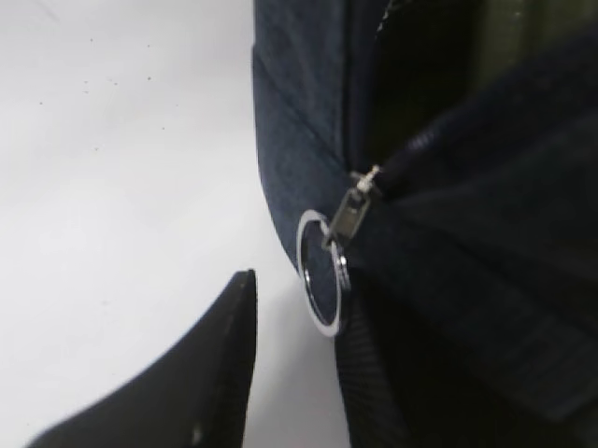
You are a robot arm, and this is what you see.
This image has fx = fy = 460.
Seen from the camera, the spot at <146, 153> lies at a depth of 0.211 m.
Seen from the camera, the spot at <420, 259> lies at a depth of 0.086 m.
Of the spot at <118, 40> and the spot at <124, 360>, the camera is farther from the spot at <118, 40>.
